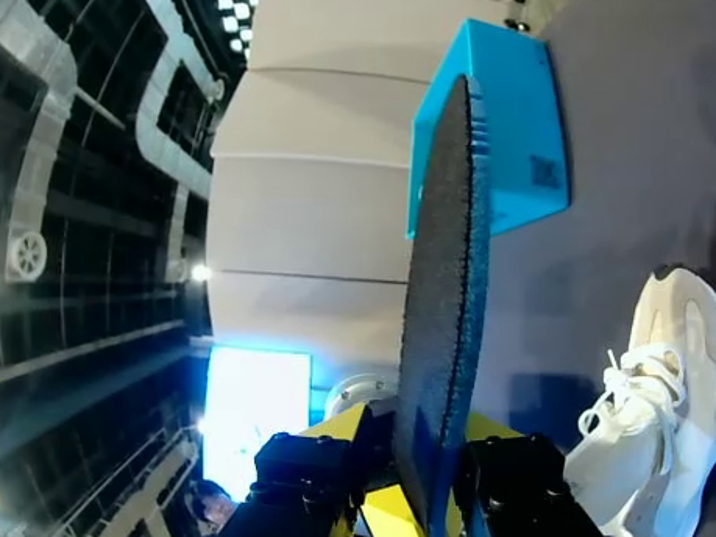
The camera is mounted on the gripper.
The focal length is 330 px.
Measured from the camera, the closer of the spot at (309, 392) and the spot at (474, 303) is the spot at (474, 303).
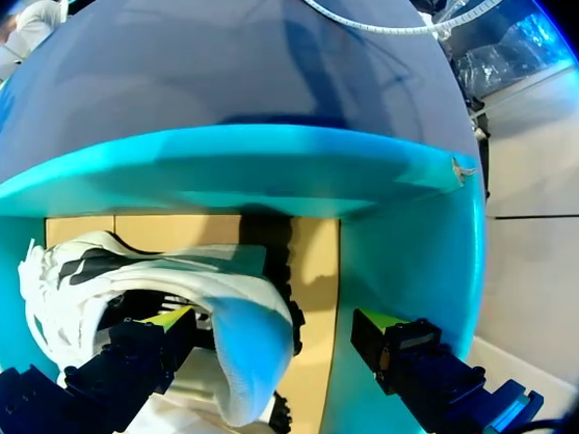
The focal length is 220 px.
Measured from the camera, the closer of the spot at (239, 190) and the spot at (346, 202) is the spot at (239, 190).
